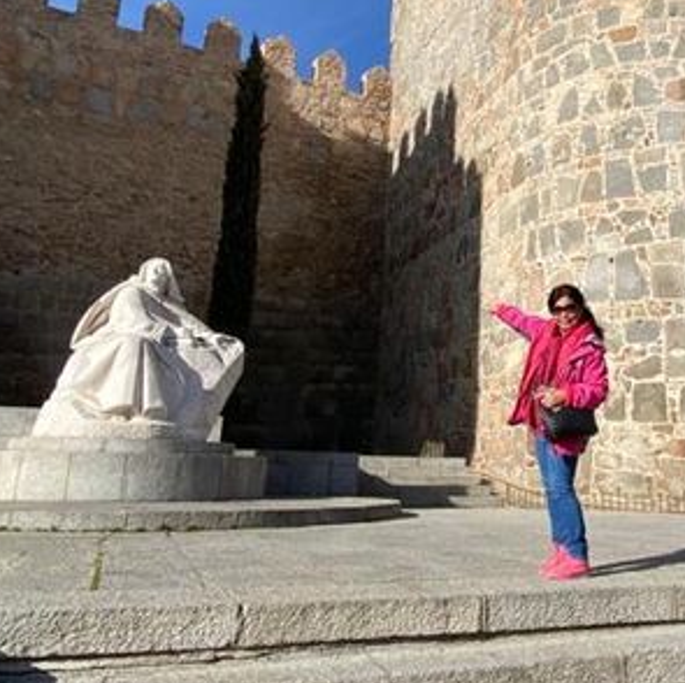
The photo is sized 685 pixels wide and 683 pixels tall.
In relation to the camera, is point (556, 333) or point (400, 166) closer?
point (556, 333)

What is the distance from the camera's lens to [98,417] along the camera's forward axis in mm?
6600

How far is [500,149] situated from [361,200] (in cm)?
732

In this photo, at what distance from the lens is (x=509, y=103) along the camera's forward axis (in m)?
11.0

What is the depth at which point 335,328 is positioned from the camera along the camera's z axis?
17753 mm

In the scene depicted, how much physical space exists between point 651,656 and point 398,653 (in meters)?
0.87

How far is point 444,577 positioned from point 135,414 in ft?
11.6

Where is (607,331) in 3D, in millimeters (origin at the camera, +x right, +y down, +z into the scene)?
(2760, -102, 8804)

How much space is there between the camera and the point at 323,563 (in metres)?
4.01

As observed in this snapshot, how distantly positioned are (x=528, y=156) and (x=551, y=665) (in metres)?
8.20

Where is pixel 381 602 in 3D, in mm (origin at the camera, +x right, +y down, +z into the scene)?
(150, 856, 3064)

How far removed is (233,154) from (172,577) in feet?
46.4

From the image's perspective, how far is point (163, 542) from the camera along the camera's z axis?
4.86 m

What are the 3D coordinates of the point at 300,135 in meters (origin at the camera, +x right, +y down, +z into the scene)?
(-0.86, -4.33, 18.13)

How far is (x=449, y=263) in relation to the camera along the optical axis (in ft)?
43.3

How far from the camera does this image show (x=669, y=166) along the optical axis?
880 centimetres

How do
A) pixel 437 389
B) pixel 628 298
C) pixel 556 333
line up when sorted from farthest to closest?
1. pixel 437 389
2. pixel 628 298
3. pixel 556 333

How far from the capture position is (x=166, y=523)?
18.3 feet

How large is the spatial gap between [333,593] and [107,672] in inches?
28.3

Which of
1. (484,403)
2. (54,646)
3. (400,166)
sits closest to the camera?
(54,646)

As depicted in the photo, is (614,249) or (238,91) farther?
(238,91)

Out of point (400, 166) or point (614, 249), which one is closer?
point (614, 249)

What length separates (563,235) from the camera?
9.53 m
